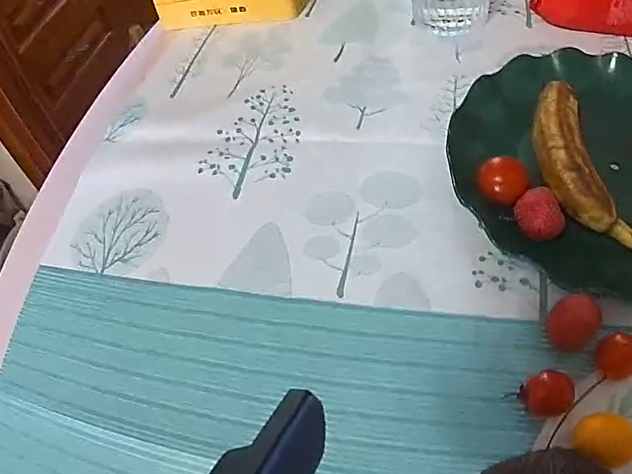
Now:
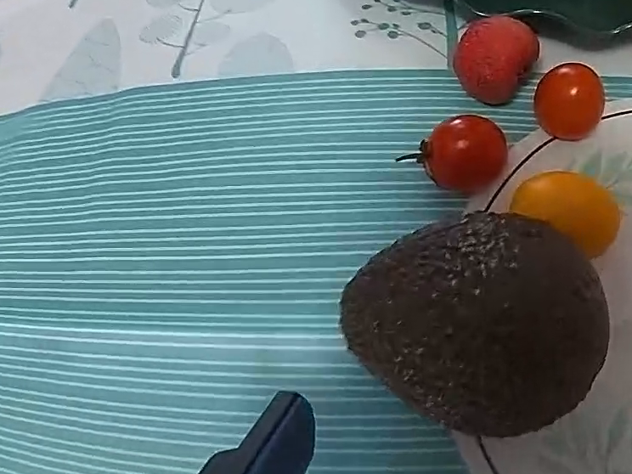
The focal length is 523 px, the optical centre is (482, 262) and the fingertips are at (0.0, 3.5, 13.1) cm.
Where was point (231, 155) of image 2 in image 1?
[384, 370]
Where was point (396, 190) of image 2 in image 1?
[498, 411]
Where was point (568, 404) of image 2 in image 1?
out of view
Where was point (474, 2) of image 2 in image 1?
[559, 272]
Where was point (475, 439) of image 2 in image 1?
out of view
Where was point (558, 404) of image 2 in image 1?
out of view
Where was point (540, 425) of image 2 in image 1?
out of view
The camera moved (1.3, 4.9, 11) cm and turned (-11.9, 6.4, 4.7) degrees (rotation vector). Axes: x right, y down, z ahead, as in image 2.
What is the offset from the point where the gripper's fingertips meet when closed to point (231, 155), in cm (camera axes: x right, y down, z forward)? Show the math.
In image 1: (384, 370)
Lens distortion: too large to triangulate
Depth by eye ≈ 18.4 cm
Right of the camera ≈ -9.8 cm
Down from the camera ≈ -4.2 cm
From the fingertips = (right, down, depth) - fingertips = (-9.8, -4.2, 18.4) - (0.0, 3.5, 13.1) = (-9.8, -7.7, 5.3) cm
Between the fingers? no
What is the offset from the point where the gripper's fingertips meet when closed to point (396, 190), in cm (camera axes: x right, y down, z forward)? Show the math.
In image 1: (498, 411)
Lens distortion: small
Corrected for the turn = (498, 411) rotated by (11.9, -6.4, -4.7) degrees = (447, 299)
Parallax in y = 299 - 190 = 109 px
Pixels from centre = 299 - 262 = 37 px
Depth = (focal length × move down - pixels from centre × move ahead) / parallax = (523 × 4.9 - 37 × 11) / 109 = (2562.7 - 407) / 109 = 2155.7 / 109 = 19.8 cm
Right of the camera = (x - centre x) × depth / focal length = (396 - 482) × 19.8 / 523 = -3.3 cm
Down from the camera = (y - centre y) × depth / focal length = (190 - 262) × 19.8 / 523 = -2.7 cm
From the fingertips = (right, down, depth) - fingertips = (-3.3, -2.7, 19.8) - (0.0, 3.5, 13.1) = (-3.3, -6.2, 6.7) cm
Between the fingers? no
